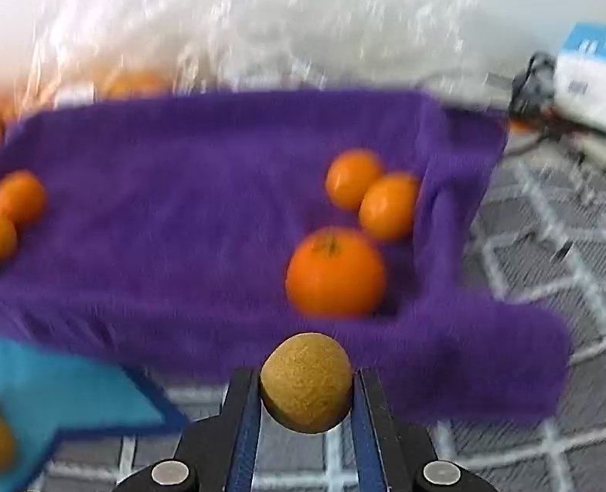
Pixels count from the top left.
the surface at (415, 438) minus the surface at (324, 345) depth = -0.027 meters.
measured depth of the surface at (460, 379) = 0.164 meters.
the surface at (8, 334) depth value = 0.213 meters.
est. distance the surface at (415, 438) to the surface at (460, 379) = 0.087 meters.
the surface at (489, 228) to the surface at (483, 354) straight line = 0.106 meters.
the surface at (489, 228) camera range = 0.246 meters.
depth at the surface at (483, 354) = 0.159 meters.
